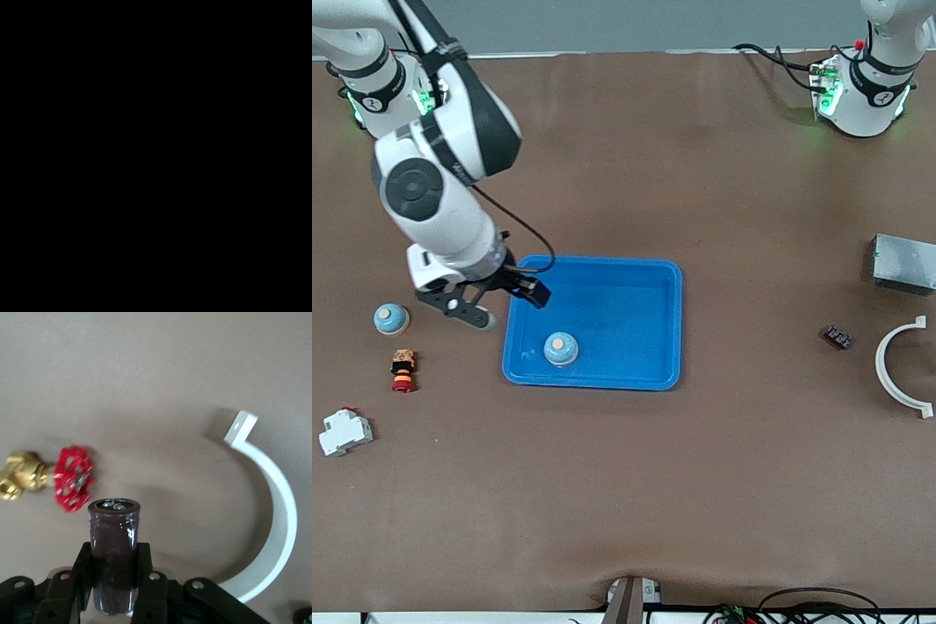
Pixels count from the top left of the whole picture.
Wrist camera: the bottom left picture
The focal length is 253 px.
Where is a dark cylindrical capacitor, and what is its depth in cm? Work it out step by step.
Pixel: (114, 553)
Edge pixels: (93, 556), (136, 556)
Apparent size = 136 - 93 = 43 px
Physical size ≈ 2.4 cm
Distance = focal length · physical size / apparent size = 253 · 2.4 / 43 = 14.1 cm
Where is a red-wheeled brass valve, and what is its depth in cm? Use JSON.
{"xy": [73, 478], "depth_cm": 18.3}
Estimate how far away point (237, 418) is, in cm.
19.1
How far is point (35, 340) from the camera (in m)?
0.20
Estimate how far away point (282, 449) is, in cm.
20.2
